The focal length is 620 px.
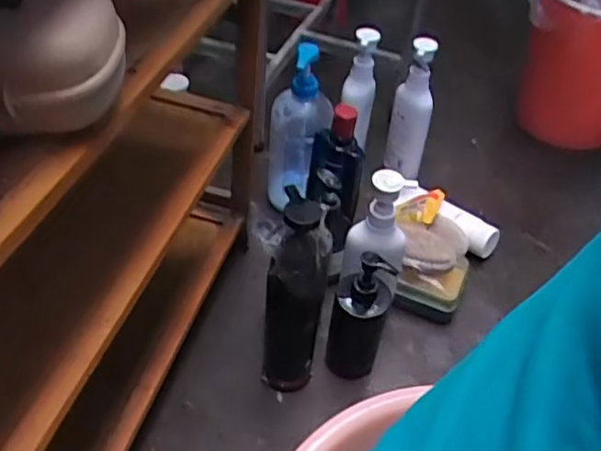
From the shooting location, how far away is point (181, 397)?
727 mm

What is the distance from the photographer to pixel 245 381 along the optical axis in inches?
30.25

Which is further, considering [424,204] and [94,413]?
[424,204]

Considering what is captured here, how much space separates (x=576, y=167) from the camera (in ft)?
3.953

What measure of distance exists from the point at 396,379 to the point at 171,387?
28.4 cm

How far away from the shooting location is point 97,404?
0.618m

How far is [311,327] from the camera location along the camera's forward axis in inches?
27.97

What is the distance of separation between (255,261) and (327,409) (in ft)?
0.766

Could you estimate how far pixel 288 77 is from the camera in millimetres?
1168

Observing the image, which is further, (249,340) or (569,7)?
(569,7)

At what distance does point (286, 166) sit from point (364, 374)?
0.327 meters

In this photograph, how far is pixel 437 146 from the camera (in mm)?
1066

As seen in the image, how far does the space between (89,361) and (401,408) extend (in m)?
0.300

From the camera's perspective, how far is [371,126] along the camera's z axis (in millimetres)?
1077

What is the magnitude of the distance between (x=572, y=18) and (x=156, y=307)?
751 mm

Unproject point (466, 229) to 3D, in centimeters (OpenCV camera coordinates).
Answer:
(24.8, 0.6, 92.1)

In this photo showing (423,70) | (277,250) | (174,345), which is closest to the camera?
(277,250)

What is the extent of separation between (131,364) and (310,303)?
20.8cm

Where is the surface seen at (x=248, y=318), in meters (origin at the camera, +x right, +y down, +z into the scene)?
(-0.069, 0.122, 0.815)

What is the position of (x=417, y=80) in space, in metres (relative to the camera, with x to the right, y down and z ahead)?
(0.176, -0.217, 0.923)

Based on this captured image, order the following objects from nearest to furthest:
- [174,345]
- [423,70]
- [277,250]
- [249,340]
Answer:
1. [277,250]
2. [174,345]
3. [249,340]
4. [423,70]

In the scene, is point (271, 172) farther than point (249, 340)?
Yes

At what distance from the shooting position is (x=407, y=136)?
0.988 meters
